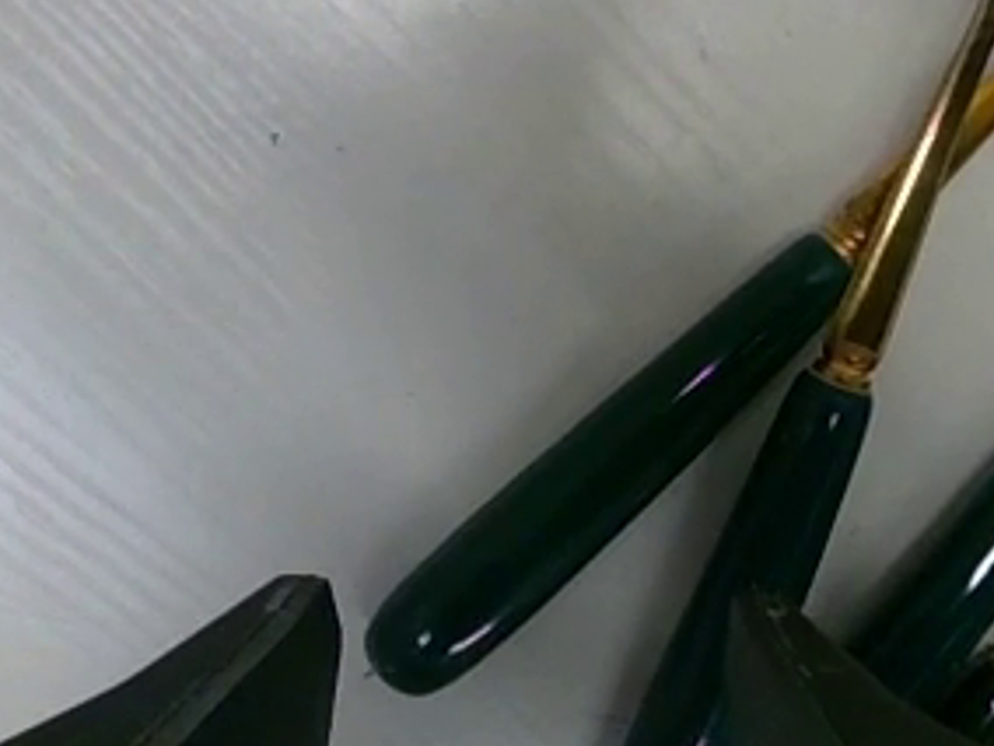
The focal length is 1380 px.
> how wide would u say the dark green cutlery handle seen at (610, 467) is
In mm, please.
14 millimetres.
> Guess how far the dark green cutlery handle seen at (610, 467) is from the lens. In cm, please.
18 centimetres.
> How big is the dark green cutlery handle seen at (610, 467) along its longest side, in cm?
8 centimetres.
